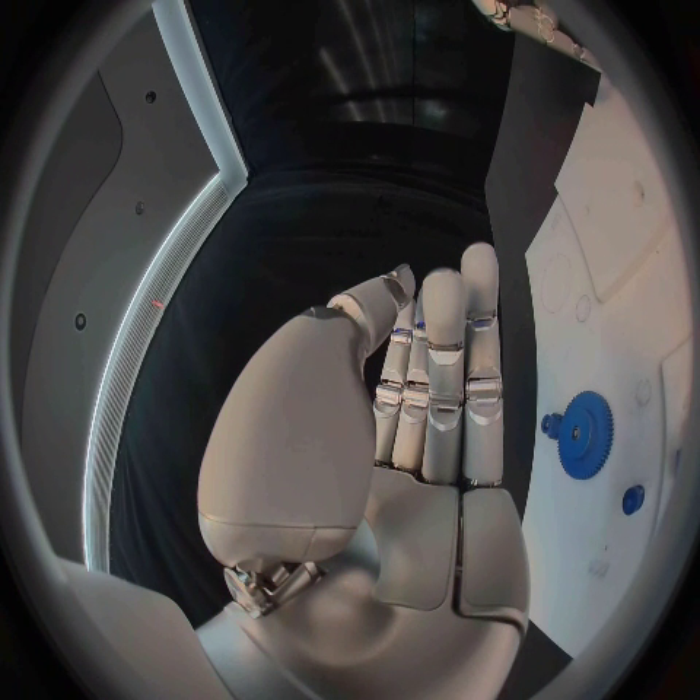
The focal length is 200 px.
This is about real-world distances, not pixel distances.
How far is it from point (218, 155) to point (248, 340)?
1.308 m

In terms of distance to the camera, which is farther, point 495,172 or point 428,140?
point 428,140

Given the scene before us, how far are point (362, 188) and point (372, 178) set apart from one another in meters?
0.094

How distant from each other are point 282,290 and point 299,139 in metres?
0.878

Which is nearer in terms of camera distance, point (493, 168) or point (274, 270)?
point (493, 168)

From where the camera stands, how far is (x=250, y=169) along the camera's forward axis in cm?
124.6

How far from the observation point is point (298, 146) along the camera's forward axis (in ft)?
3.254

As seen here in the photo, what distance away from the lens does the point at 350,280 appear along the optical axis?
72.0 centimetres

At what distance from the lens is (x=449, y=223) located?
73.7 cm

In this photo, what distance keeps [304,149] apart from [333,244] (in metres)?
0.731

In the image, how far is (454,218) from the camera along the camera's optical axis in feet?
2.444

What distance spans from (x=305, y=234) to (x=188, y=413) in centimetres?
83.5

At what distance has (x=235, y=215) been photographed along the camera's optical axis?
1121 mm

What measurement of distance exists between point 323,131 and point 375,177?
1.289ft

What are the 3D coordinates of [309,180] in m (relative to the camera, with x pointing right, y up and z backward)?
(-0.265, 0.840, -1.033)

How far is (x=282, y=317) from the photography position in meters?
0.729

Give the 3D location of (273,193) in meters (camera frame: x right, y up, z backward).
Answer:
(-0.518, 0.826, -1.083)

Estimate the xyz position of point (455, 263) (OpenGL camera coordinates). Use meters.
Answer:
(0.385, 0.268, -0.669)

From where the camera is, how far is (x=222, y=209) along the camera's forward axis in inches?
47.26

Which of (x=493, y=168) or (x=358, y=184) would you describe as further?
(x=358, y=184)

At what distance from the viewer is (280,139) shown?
97.1cm
